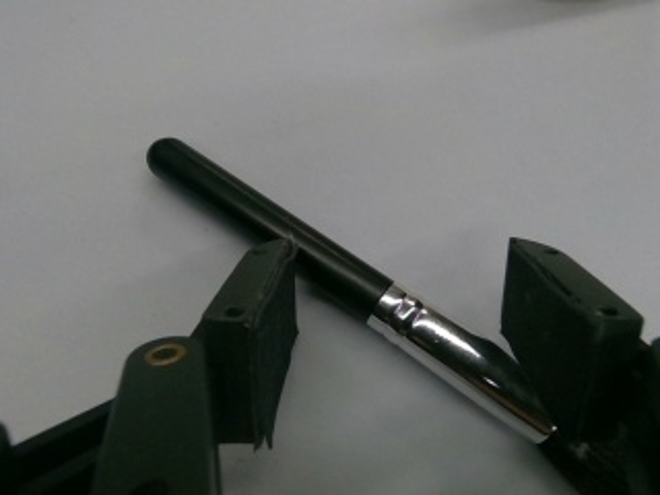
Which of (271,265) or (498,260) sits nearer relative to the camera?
(271,265)

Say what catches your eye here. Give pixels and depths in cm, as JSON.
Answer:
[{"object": "silver ferrule", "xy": [454, 359], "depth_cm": 9.9}]

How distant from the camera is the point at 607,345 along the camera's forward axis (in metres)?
0.063

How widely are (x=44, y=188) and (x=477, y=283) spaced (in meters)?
0.120

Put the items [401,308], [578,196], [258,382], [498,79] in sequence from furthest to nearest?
[498,79] → [578,196] → [401,308] → [258,382]

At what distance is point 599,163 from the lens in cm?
13.7

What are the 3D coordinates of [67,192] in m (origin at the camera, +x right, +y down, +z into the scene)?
(-0.072, -0.015, 0.126)

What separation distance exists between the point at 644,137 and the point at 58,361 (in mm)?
183

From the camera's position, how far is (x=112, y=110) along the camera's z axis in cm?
14.0

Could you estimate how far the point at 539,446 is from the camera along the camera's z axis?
0.093m

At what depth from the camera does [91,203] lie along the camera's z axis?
0.125 m

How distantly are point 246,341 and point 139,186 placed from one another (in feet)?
0.266

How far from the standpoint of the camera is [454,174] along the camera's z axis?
5.25 inches

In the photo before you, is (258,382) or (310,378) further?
(310,378)

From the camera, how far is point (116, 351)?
0.350ft

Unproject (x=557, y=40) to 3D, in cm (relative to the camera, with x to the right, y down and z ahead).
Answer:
(8.6, -7.9, 16.4)

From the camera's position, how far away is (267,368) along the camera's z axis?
0.236ft

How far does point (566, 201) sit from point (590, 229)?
0.011 meters
